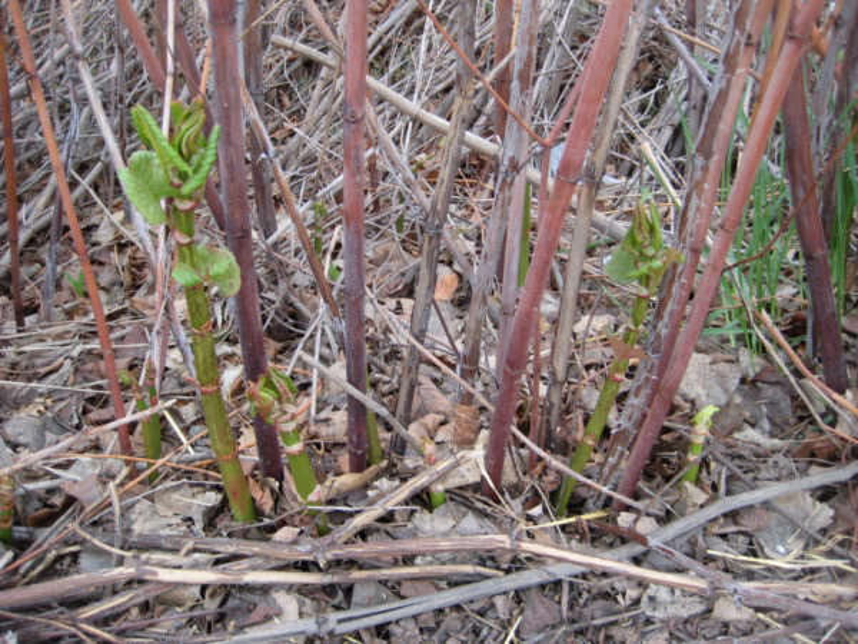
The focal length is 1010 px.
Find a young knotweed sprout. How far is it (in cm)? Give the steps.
Pixel: (196, 262)
Endpoints: (170, 108), (242, 520)
Size in pixels = sqrt((242 - 170)^2 + (520 - 108)^2) = 418 px
Physical size ≈ 30.0 cm
Depth = focal length * physical size / size in pixels = 1010 * 30.0 / 418 = 72.5 cm
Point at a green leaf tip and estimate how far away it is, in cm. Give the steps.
Pixel: (220, 269)
Endpoints: (200, 245), (238, 291)
Size in pixels = sqrt((238 - 200)^2 + (291 - 245)^2) = 60 px
Physical size ≈ 4.3 cm
Depth = focal length * physical size / size in pixels = 1010 * 4.3 / 60 = 72.4 cm
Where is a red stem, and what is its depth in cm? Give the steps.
Pixel: (812, 232)
Endpoints: (795, 69), (838, 392)
Size in pixels = sqrt((838 - 795)^2 + (392 - 69)^2) = 326 px
Physical size ≈ 31.2 cm
Depth = focal length * physical size / size in pixels = 1010 * 31.2 / 326 = 96.7 cm
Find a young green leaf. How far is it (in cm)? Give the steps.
Pixel: (146, 186)
Endpoints: (136, 152), (158, 225)
Size in pixels = sqrt((158 - 136)^2 + (225 - 152)^2) = 76 px
Physical size ≈ 5.4 cm
Depth = focal length * physical size / size in pixels = 1010 * 5.4 / 76 = 71.8 cm
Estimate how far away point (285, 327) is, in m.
1.227
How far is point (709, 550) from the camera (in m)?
0.924
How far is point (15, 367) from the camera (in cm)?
119.6
